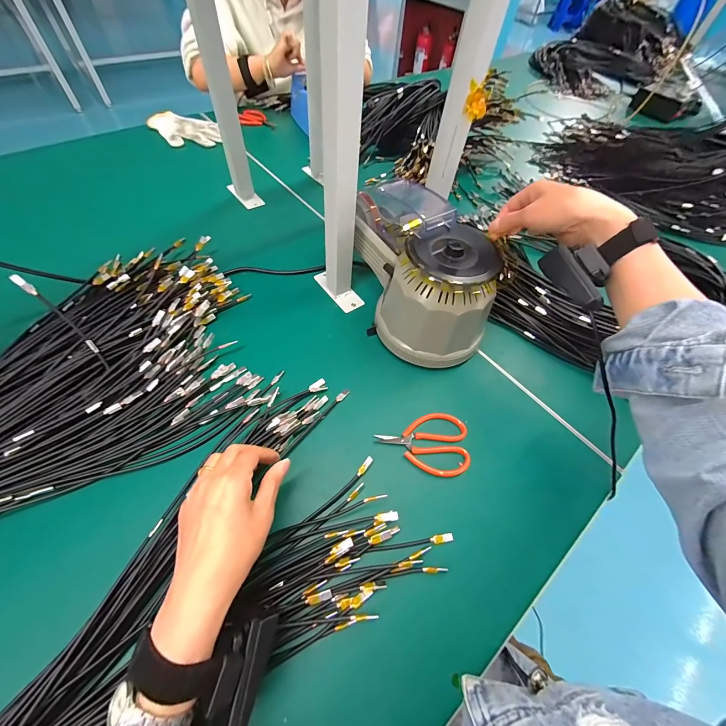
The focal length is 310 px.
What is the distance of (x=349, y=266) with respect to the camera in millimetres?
473

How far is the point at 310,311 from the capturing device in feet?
1.665

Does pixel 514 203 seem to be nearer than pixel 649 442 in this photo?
No

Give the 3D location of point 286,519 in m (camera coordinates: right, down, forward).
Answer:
(-0.083, 0.169, 0.334)

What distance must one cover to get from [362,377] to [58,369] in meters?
0.389

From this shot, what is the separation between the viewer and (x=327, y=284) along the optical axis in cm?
52.1

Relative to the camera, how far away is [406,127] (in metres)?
0.798

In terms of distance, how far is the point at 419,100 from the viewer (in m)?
0.774

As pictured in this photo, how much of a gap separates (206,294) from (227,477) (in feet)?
1.052

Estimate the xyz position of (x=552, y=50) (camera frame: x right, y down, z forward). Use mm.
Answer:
(862, -1421, 1410)

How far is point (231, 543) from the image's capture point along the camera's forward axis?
0.229 meters

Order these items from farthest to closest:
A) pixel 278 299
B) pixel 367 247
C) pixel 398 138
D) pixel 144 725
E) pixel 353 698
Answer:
pixel 398 138
pixel 278 299
pixel 367 247
pixel 353 698
pixel 144 725

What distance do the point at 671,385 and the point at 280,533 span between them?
14.69 inches

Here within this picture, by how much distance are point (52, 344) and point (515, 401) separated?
0.621 meters

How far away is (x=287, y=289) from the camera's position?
52.4cm

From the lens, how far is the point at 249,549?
0.780ft

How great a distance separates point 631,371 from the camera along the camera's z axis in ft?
0.906

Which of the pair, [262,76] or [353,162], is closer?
[353,162]

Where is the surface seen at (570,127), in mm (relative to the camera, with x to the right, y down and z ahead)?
(670, -762, 1002)

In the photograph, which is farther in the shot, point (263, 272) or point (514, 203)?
point (263, 272)

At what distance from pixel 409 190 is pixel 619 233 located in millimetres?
245

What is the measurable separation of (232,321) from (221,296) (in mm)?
40

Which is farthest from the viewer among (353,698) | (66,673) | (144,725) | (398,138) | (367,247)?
(398,138)
